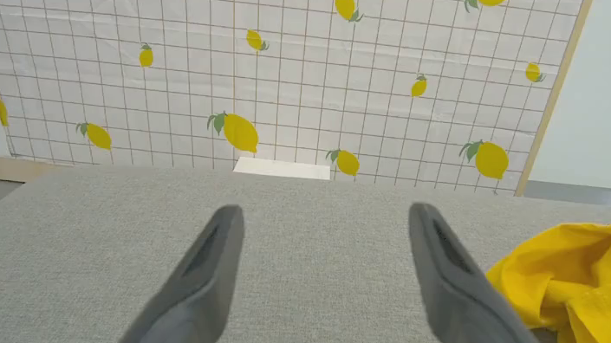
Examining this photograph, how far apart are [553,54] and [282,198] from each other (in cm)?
74.7

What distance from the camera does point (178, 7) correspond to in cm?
87.4

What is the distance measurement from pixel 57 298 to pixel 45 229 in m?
0.101

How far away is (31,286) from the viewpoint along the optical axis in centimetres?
30.1

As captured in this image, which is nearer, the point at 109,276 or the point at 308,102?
the point at 109,276

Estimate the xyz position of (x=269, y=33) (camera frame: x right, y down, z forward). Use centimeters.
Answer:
(-7.7, -28.7, 89.0)

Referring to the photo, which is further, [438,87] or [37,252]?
[438,87]

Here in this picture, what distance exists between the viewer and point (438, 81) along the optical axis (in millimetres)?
916

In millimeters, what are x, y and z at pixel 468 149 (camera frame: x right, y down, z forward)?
(375, -52, 978)

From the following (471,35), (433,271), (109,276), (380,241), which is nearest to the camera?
(433,271)

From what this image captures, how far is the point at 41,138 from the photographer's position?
102.4 cm

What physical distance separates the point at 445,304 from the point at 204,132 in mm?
961

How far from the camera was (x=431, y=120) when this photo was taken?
95.4 centimetres

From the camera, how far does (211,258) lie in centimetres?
8.9

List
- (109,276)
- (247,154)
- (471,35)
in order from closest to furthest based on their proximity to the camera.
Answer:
1. (109,276)
2. (471,35)
3. (247,154)

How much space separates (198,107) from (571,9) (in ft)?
2.631

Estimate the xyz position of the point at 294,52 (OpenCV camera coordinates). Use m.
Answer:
(-0.025, -0.252, 0.903)

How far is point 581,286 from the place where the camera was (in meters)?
0.257

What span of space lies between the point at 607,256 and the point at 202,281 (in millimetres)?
268

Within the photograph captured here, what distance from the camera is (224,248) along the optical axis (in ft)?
0.302

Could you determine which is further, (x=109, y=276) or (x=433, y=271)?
(x=109, y=276)

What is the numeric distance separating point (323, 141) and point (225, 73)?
266mm

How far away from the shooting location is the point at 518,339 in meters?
0.068
